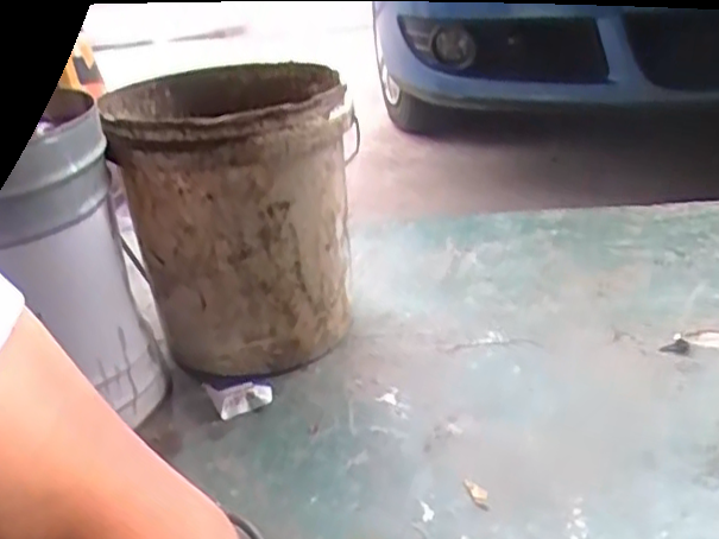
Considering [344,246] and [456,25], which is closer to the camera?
[344,246]

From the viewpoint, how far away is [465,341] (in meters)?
0.93

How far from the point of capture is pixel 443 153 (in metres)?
1.92

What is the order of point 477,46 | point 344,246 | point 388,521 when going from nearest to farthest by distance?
1. point 388,521
2. point 344,246
3. point 477,46

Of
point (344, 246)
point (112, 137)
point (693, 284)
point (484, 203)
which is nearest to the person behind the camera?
point (112, 137)

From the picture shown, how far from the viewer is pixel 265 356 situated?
34.35 inches

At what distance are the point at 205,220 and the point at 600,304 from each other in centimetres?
53.2

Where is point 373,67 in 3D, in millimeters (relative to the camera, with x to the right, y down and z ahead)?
(40, -576, 2153)

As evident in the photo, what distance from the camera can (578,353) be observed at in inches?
34.27

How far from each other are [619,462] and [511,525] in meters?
0.13

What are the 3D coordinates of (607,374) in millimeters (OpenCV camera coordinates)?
(275, 117, 840)

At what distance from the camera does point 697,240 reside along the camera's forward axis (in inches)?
41.90

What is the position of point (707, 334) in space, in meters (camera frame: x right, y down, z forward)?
(0.394, 0.073, 0.858)

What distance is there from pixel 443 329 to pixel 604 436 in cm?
26.2

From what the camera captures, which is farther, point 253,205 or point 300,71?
point 300,71

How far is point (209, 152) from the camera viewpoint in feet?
2.45

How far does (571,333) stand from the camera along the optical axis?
0.91m

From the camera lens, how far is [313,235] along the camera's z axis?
84.1 centimetres

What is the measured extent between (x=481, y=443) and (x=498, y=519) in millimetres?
94

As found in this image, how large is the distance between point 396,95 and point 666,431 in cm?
143.2

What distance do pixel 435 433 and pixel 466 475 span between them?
0.248ft

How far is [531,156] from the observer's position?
5.087ft

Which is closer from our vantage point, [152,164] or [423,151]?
[152,164]
